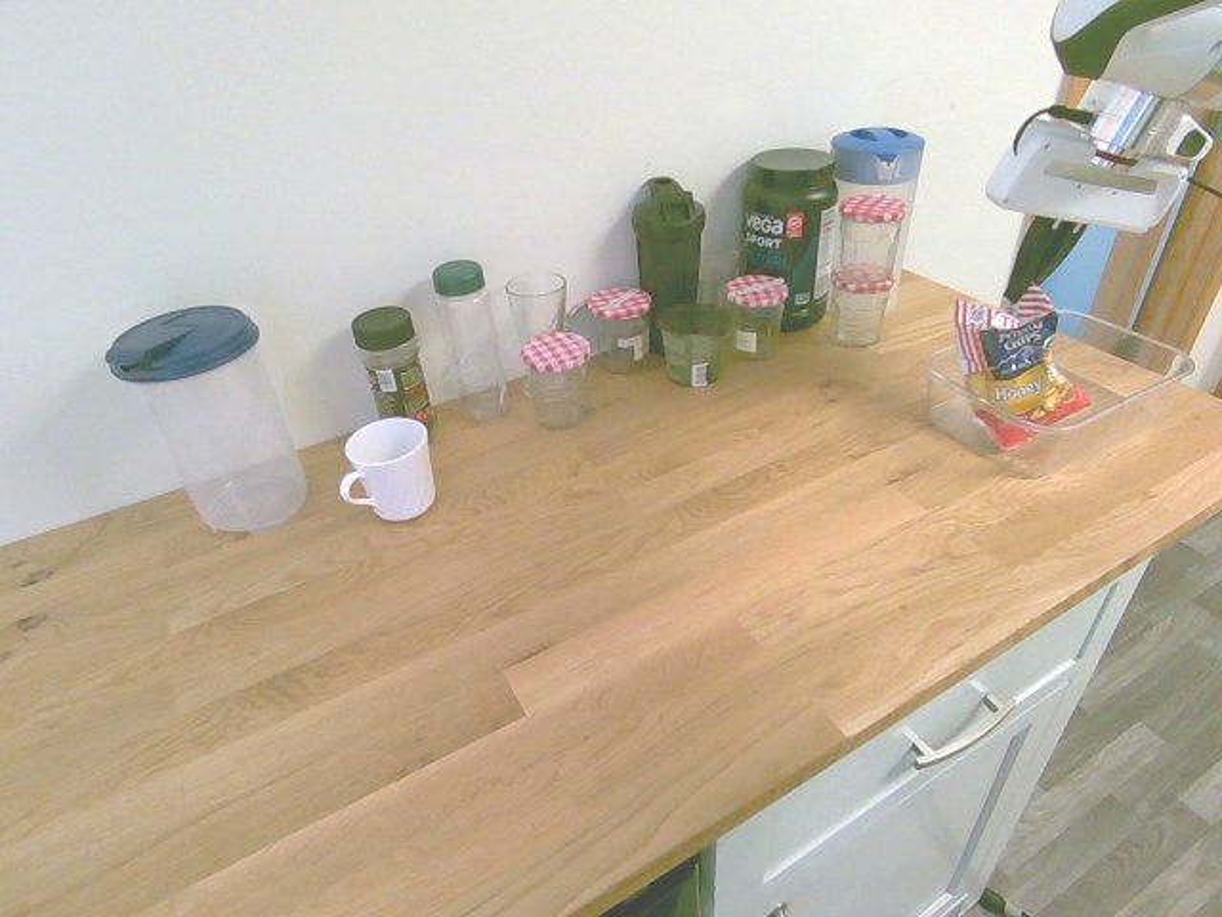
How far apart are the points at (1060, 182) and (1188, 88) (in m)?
0.138
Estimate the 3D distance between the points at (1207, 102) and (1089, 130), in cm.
10.7
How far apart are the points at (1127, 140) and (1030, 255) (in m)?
0.136
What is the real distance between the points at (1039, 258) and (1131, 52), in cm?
24.3
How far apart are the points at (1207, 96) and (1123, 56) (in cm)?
8.2
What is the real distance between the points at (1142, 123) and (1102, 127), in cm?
3.0
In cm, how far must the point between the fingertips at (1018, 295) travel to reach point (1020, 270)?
3.0
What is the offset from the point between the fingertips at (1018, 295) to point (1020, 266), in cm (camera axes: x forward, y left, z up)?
-1.8, 0.7, 2.7
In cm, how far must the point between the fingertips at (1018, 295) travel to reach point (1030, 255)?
4.9
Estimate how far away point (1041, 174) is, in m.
0.722
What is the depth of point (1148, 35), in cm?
56.2
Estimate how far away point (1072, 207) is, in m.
0.750
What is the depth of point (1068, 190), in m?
0.737
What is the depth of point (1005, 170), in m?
0.728
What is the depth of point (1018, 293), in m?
0.823
